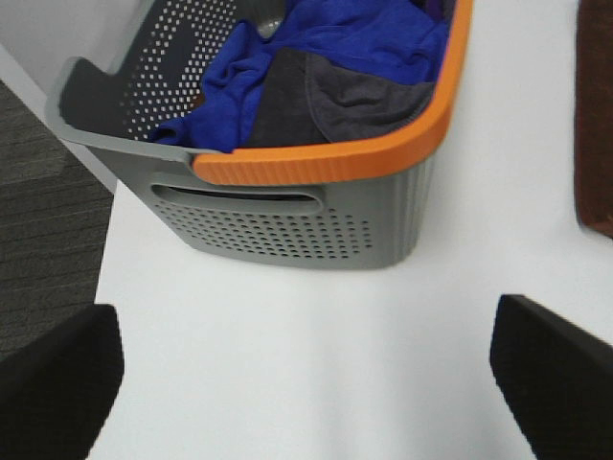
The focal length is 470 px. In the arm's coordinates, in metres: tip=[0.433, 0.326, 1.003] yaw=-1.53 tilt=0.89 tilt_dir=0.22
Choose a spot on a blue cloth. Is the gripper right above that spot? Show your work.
Blue cloth: pixel (386, 38)
Where the gripper would land: (373, 425)
Error right in the image ≈ 0.039 m
Error up in the image ≈ 0.353 m
Image right, in the arm's axes = (cos(yaw), sin(yaw)) = (cos(-1.53), sin(-1.53)) = (0.041, -0.999)
Image up, in the arm's axes = (-sin(yaw), cos(yaw)) = (0.999, 0.041)
Move = error right · image right + error up · image up = 0.039 · (0.041, -0.999) + 0.353 · (0.999, 0.041) = (0.354, -0.024) m
Target = tip + move = (0.433, 0.326) + (0.354, -0.024) = (0.787, 0.302) m
Distance to move = √(0.354² + (-0.024)²) = 0.355 m
Lined up (within 0.02 m)? 0.355 ≥ 0.02, so no
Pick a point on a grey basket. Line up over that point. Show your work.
Grey basket: pixel (356, 224)
Where the gripper would land: (373, 425)
Error right in the image ≈ 0.003 m
Error up in the image ≈ 0.121 m
Image right, in the arm's axes = (cos(yaw), sin(yaw)) = (cos(-1.53), sin(-1.53)) = (0.041, -0.999)
Image up, in the arm's axes = (-sin(yaw), cos(yaw)) = (0.999, 0.041)
Move = error right · image right + error up · image up = 0.003 · (0.041, -0.999) + 0.121 · (0.999, 0.041) = (0.121, 0.002) m
Target = tip + move = (0.433, 0.326) + (0.121, 0.002) = (0.554, 0.328) m
Distance to move = √(0.121² + 0.002²) = 0.121 m
Already lined up (within 0.02 m)? 0.121 ≥ 0.02, so no
